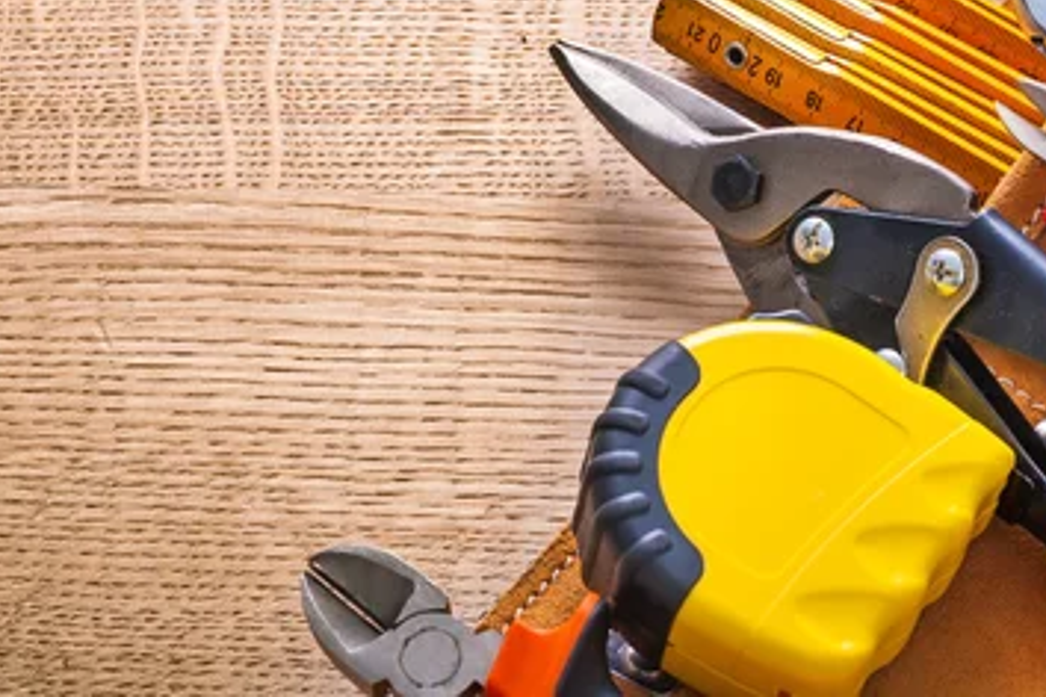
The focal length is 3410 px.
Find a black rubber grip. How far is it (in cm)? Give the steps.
Pixel: (636, 506)
Edge pixels: (633, 645), (657, 349)
Apparent span = √((657 - 633)² + (645 - 349)²) = 297 px
True span ≈ 5.4 cm
Distance from the camera = focal length · true span / apparent span = 3410 · 5.4 / 297 = 62.0 cm
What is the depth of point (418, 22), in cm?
79.0
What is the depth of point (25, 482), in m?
0.726
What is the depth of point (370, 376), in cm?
73.8
